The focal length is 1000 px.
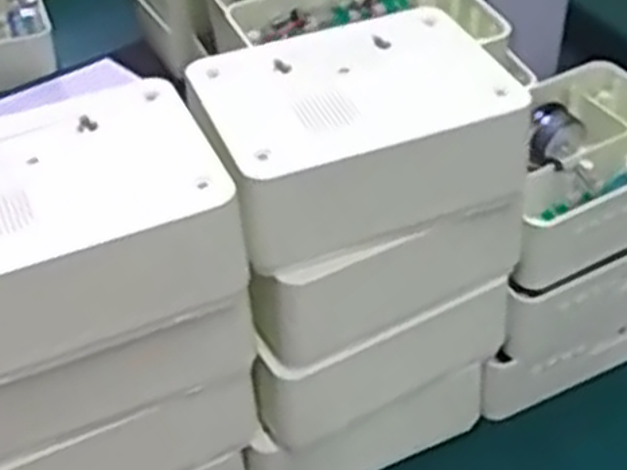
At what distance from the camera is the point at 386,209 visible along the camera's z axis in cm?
44.4

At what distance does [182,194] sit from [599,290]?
26.6cm

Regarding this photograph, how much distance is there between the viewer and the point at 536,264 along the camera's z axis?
525mm

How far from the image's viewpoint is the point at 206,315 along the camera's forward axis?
1.414 ft

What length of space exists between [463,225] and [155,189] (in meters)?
0.15

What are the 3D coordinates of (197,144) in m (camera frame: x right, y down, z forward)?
(-0.049, -0.038, 0.421)

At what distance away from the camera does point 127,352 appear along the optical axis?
0.43 metres

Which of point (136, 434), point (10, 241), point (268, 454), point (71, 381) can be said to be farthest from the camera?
point (268, 454)

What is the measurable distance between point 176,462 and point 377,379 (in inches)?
4.16

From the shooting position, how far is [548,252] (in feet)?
1.71

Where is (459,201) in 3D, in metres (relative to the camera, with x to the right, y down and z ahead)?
(0.067, -0.016, 0.461)

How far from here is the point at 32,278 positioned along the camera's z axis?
14.84 inches

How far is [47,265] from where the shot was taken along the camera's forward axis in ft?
1.24

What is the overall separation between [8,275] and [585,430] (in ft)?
1.17

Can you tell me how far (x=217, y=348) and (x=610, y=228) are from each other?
0.736 feet

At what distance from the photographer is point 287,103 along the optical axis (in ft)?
1.49

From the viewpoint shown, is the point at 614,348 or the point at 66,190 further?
the point at 614,348

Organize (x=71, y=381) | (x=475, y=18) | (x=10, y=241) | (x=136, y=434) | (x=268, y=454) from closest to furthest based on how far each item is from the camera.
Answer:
(x=10, y=241) < (x=71, y=381) < (x=136, y=434) < (x=268, y=454) < (x=475, y=18)

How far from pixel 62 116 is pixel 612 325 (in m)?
0.34

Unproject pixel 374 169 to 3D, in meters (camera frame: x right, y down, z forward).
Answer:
(0.026, -0.028, 0.428)

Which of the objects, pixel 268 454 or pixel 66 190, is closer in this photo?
pixel 66 190

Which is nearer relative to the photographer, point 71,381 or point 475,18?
point 71,381

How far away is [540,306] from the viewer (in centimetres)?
54.3
